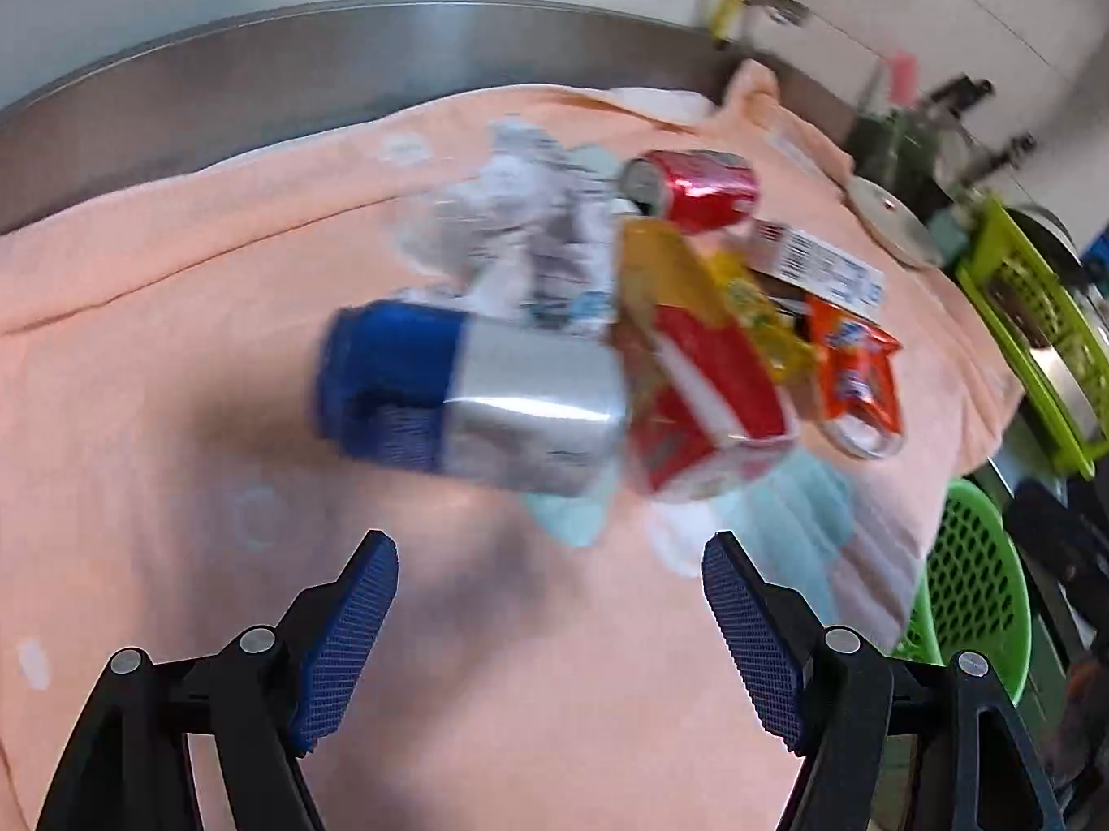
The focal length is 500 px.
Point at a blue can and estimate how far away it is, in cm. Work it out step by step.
Pixel: (417, 387)
Opposite edges: (319, 368), (624, 426)
Apparent span = √((624 − 319)² + (426 − 368)²) = 310 px
Actual span ≈ 11.3 cm
Distance = focal length × actual span ÷ apparent span = 500 × 11.3 ÷ 310 = 18.2 cm
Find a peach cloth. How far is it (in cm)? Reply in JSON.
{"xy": [548, 754], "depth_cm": 16.1}
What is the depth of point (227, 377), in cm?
20.9
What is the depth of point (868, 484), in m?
0.292
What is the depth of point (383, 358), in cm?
16.8
